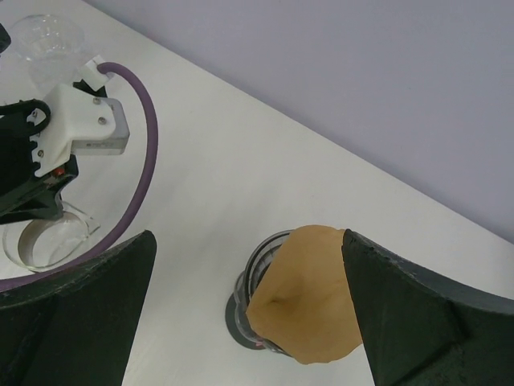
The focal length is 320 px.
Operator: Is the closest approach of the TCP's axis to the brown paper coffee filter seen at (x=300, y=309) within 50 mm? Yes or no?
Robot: No
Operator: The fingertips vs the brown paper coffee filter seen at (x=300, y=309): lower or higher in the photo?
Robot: Higher
